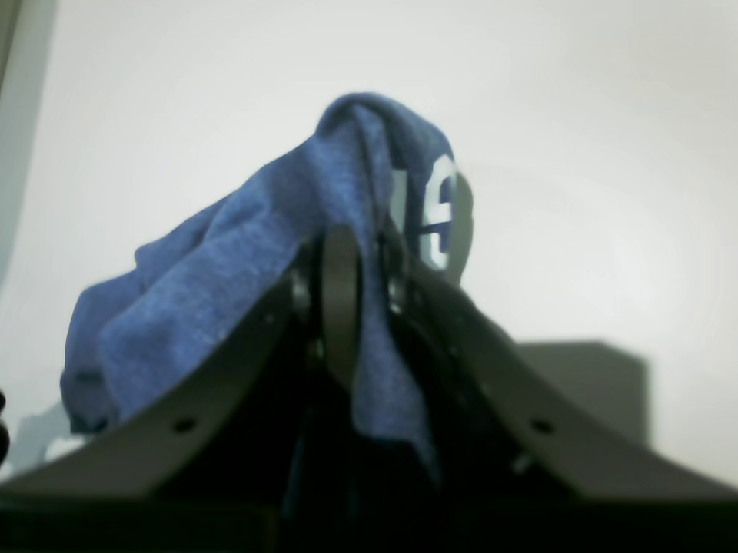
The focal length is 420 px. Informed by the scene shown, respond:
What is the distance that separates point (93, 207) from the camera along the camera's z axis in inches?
11.21

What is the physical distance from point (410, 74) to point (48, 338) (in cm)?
28.7

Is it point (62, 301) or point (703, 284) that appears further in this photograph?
point (62, 301)

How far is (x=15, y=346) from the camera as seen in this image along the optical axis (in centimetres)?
31.2

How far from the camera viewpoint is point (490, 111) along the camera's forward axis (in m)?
0.16

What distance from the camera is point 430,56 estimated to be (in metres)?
0.18

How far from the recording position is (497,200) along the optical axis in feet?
0.52

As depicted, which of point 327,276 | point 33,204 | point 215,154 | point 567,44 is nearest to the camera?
point 327,276

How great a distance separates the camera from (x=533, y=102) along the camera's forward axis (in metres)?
0.15

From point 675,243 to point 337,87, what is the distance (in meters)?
0.15

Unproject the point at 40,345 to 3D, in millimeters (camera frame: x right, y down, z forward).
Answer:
(-223, 47, 295)

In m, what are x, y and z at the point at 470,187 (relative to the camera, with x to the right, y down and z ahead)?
(0.040, -0.035, 0.163)

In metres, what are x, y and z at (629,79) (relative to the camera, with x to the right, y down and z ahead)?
(0.089, -0.067, 0.138)

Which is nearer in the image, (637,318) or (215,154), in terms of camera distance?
(637,318)

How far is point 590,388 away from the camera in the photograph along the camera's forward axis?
5.32 inches

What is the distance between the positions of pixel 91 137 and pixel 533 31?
11.30 inches

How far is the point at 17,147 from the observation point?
1.134 feet

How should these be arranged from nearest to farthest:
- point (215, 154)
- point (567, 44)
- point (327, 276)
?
1. point (327, 276)
2. point (567, 44)
3. point (215, 154)

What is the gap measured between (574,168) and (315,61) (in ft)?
0.44

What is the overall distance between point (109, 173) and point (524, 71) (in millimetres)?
259

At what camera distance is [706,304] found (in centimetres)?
12.3

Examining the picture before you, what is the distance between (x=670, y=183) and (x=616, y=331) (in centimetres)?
5.0

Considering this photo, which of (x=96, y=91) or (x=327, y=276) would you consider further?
(x=96, y=91)
